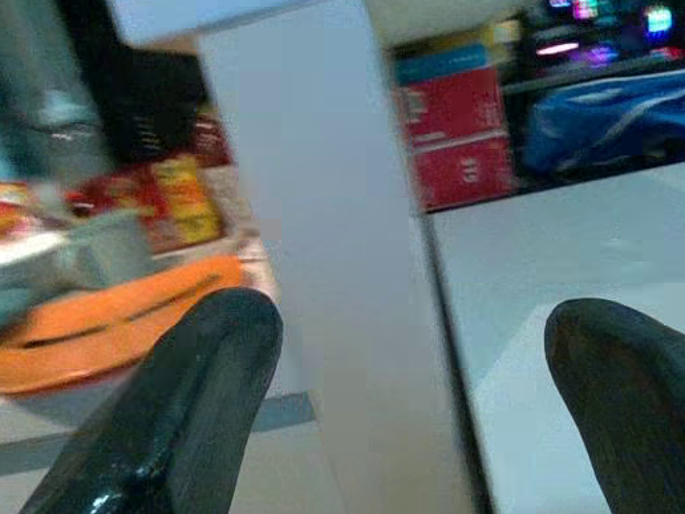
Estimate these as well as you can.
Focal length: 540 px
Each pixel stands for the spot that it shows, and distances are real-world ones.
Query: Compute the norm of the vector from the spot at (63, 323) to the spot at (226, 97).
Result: 31.9 cm.
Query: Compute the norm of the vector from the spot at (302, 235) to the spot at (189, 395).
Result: 25.1 cm.
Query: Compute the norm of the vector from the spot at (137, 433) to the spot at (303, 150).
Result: 25.1 cm.
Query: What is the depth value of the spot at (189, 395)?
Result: 6.7 cm.
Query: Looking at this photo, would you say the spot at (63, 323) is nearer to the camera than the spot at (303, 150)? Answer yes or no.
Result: No.
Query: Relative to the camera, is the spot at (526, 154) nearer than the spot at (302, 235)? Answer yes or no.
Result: No.
